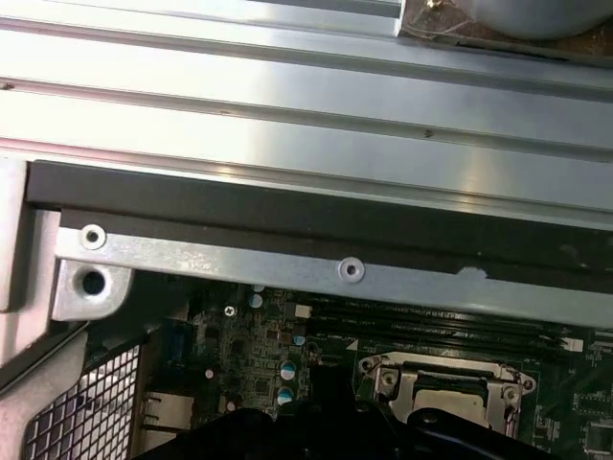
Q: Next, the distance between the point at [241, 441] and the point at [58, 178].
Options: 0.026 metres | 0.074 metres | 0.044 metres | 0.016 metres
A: 0.074 metres
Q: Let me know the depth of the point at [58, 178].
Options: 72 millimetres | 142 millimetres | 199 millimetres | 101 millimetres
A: 72 millimetres
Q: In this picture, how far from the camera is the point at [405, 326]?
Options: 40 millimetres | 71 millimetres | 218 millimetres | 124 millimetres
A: 218 millimetres
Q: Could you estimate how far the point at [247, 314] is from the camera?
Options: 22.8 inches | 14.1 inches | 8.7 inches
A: 8.7 inches
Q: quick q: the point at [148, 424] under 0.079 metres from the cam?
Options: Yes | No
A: No
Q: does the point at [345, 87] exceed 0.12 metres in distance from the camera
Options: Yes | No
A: Yes
